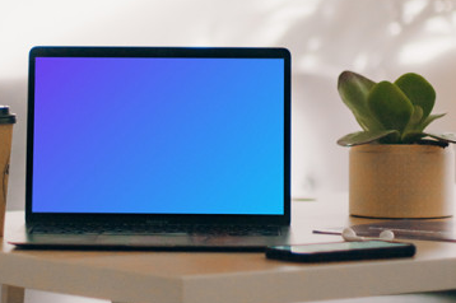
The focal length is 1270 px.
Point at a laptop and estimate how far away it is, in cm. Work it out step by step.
Position in the image: (158, 149)
Edge pixels: (28, 152), (288, 144)
Size in pixels = √((288 - 28)² + (152 - 144)²) = 260 px
Actual size ≈ 32.3 cm
Distance = focal length · actual size / size in pixels = 1270 · 32.3 / 260 = 157.8 cm
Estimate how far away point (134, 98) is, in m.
1.593
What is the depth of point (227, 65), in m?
1.594
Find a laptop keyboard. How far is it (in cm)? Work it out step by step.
Position in the image: (162, 228)
Edge pixels: (32, 228), (279, 231)
Size in pixels = √((279 - 32)² + (231 - 228)²) = 247 px
Actual size ≈ 28.6 cm
Distance = focal length · actual size / size in pixels = 1270 · 28.6 / 247 = 147.1 cm
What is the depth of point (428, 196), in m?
1.732
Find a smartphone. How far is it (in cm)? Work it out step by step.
Position in the image: (340, 251)
Edge pixels: (266, 253), (415, 248)
Size in pixels = √((415 - 266)² + (253 - 248)²) = 149 px
Actual size ≈ 14.2 cm
Distance = focal length · actual size / size in pixels = 1270 · 14.2 / 149 = 121.0 cm
